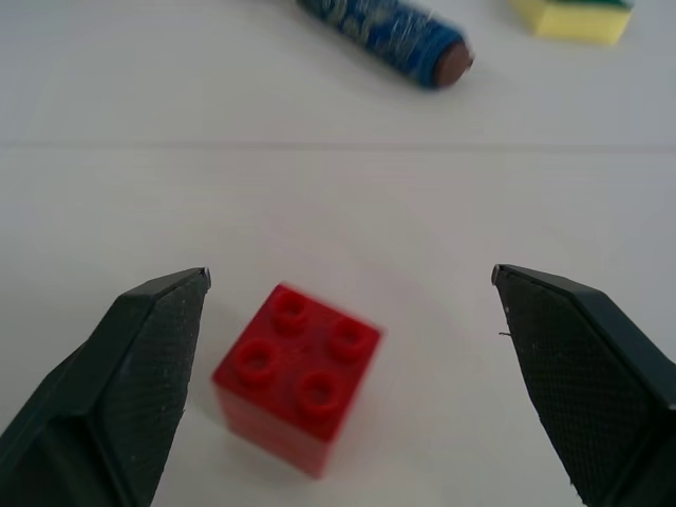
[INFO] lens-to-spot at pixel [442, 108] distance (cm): 25.7
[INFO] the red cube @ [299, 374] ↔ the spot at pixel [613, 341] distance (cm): 6.7
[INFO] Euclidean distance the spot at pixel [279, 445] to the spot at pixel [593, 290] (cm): 8.4
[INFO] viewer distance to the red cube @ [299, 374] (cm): 10.4
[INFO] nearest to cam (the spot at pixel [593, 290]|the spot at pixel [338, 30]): spot at pixel [593, 290]
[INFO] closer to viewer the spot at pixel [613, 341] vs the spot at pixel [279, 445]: spot at pixel [613, 341]
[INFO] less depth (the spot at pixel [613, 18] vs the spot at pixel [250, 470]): spot at pixel [250, 470]
